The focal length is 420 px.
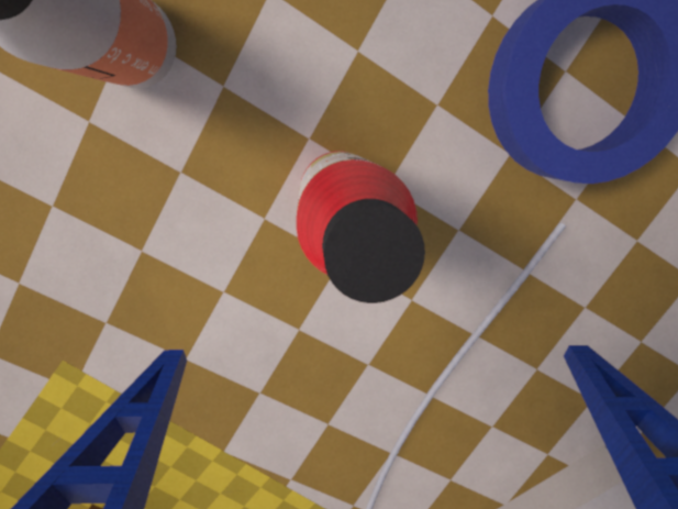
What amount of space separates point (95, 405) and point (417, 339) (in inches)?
9.04

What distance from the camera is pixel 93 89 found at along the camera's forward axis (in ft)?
0.779

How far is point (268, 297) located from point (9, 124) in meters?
0.179

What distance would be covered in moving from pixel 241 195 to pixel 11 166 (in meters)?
0.132

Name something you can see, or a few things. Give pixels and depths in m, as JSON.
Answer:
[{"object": "bottle", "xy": [362, 230], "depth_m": 0.120}]

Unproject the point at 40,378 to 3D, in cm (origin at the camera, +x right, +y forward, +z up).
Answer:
(-20.2, 28.4, -8.4)

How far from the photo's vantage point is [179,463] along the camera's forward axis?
310mm

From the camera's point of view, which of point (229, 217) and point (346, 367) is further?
point (346, 367)

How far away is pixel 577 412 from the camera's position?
32.4 centimetres

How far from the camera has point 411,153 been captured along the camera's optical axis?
26.0 centimetres

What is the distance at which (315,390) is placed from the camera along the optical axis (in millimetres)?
302

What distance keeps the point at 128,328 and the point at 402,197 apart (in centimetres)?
21.8

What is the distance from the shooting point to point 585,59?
9.94 inches

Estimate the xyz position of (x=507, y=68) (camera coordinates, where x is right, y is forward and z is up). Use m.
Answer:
(0.092, 0.230, 0.101)

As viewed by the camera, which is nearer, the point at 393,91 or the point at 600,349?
the point at 393,91

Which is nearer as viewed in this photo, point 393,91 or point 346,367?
point 393,91

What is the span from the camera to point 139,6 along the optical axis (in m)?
0.184

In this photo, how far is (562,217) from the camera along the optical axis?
0.916 feet
